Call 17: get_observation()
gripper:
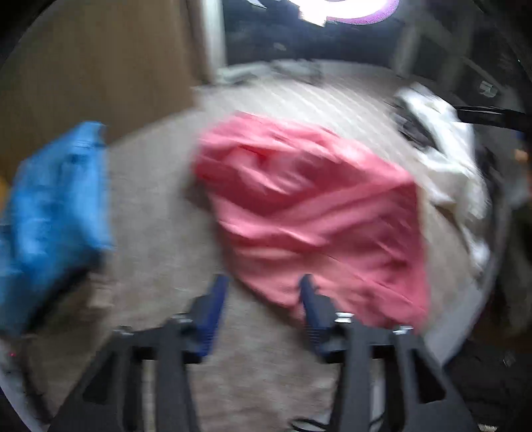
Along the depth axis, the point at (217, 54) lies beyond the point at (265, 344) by 18.7 cm.
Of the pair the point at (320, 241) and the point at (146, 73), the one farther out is the point at (146, 73).
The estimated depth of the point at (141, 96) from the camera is 29.8 cm.
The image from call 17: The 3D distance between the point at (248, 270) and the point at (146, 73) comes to 40.9 cm.
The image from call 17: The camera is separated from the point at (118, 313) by 17.8 cm.
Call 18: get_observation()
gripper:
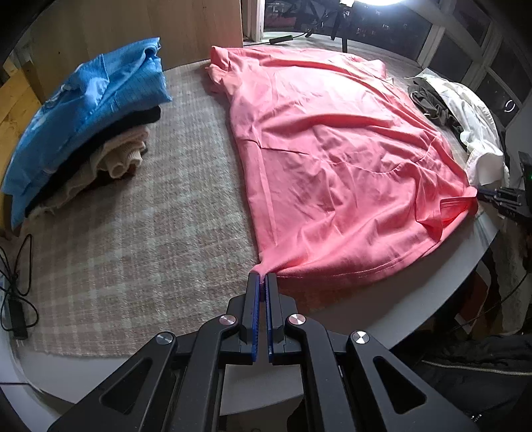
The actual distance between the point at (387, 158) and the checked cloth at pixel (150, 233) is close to 30.5 cm.
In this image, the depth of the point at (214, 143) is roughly 24.2 cm.
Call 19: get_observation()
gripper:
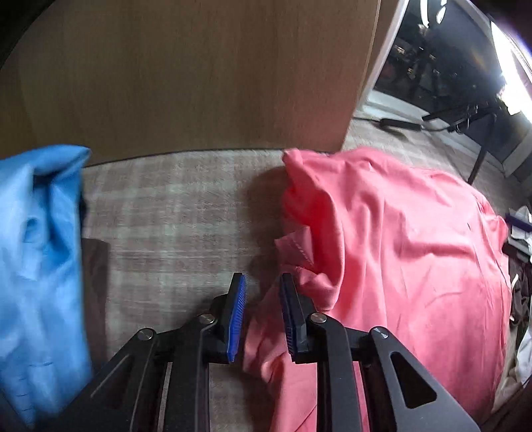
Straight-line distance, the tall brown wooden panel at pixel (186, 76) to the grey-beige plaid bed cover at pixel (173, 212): 10.7 cm.
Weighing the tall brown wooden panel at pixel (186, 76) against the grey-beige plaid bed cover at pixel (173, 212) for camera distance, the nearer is the tall brown wooden panel.
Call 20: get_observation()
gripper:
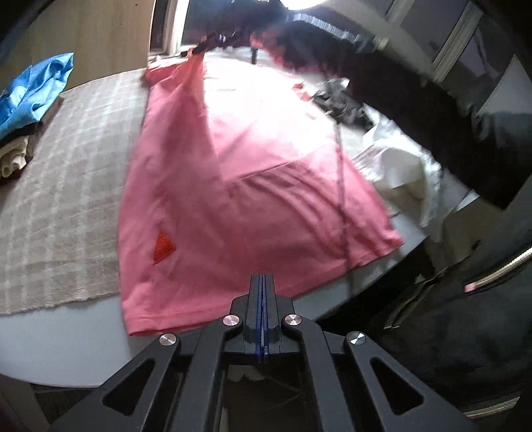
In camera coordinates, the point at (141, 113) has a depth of 25.8 cm.
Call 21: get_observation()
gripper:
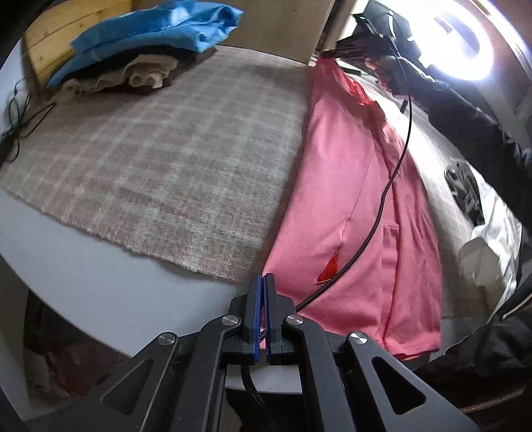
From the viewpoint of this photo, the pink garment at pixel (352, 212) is 19.6 cm away.
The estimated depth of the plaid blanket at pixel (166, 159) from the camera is 19.5 cm.
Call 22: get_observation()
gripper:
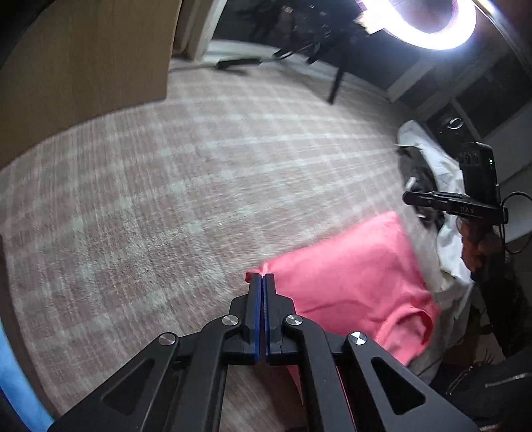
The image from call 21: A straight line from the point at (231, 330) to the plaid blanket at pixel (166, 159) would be 19.0 cm long.
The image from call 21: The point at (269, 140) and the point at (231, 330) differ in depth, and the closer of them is the point at (231, 330).
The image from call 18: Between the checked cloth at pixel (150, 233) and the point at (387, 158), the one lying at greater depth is the point at (387, 158).
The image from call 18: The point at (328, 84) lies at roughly 30.9 cm from the camera.
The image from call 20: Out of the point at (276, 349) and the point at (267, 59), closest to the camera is the point at (276, 349).
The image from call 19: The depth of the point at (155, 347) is 6.1 cm.
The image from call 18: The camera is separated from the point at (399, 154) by 23.9 cm.
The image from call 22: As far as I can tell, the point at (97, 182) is 13.2 cm from the camera.
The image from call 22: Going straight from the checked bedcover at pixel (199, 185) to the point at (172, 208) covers 3.2 cm.
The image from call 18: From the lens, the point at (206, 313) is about 16.6 cm away.
